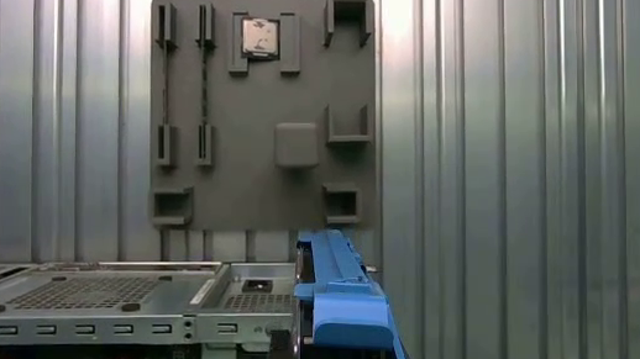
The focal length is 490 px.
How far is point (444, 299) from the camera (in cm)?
46.4
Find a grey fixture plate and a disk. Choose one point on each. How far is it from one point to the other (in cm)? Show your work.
Grey fixture plate: at (260, 106), depth ≈ 45.2 cm
Disk: at (341, 318), depth ≈ 11.4 cm
Gap across the image ≈ 10.4 cm
Depth gap = 45.2 − 11.4 = 33.8 cm
Straight-line distance = √(gap across the image² + depth gap²) = √(10.4² + 33.8²) = 35.4 cm
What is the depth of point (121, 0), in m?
0.459
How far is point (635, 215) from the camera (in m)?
0.473
